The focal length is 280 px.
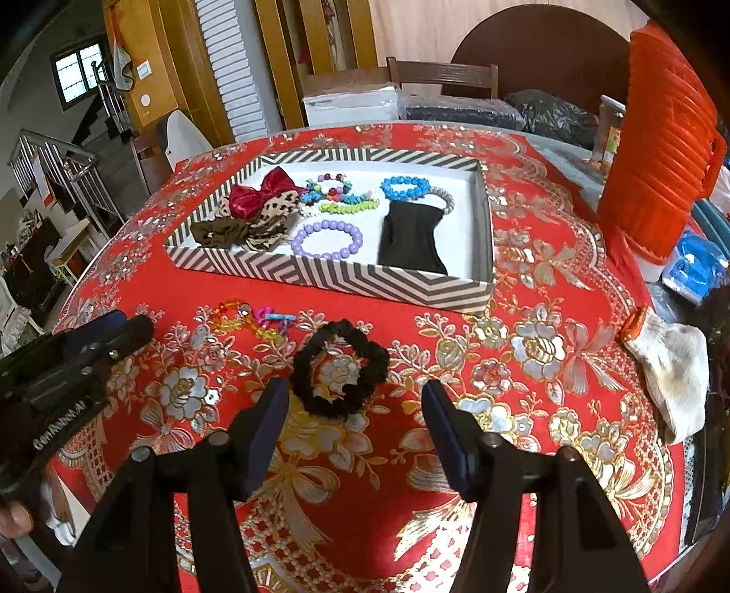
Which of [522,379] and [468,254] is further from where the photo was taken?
[468,254]

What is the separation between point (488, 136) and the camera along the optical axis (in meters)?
0.445

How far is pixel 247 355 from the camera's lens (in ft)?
0.667

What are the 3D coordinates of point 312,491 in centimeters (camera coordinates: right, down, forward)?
(-2.3, 10.5, 13.8)

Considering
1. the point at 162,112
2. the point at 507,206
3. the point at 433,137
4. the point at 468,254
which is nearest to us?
the point at 468,254

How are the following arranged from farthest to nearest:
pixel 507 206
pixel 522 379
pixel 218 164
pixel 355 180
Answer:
1. pixel 218 164
2. pixel 355 180
3. pixel 507 206
4. pixel 522 379

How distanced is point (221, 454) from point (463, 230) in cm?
27.1

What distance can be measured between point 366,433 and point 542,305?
0.569 feet

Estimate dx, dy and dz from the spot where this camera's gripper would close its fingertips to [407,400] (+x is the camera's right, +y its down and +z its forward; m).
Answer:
(0.033, 0.019, 0.038)

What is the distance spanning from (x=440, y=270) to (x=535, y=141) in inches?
22.62

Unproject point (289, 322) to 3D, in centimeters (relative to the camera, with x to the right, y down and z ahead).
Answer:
(-4.9, 0.8, 21.3)

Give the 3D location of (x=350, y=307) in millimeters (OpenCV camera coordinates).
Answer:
(-2, -3, 219)

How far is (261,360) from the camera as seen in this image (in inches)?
7.83

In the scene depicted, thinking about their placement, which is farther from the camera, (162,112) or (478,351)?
(162,112)

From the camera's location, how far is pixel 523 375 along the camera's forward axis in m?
0.163

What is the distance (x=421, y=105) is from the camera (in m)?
0.556

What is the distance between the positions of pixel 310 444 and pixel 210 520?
0.119 meters

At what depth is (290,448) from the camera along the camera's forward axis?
0.156 metres

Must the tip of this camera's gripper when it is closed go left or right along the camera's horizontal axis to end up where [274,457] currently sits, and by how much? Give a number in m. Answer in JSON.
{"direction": "left", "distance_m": 0.050}

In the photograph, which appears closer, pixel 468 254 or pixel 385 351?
pixel 385 351

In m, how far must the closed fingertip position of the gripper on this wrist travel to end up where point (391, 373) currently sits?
0.057

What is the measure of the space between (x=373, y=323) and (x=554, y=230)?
24.3cm

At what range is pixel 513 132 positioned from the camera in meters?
0.477

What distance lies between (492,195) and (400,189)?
0.394 ft

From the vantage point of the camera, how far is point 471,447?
0.236 feet

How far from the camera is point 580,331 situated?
17.3cm

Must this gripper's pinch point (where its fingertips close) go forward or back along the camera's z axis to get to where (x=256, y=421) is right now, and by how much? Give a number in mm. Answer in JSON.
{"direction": "back", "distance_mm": 44}
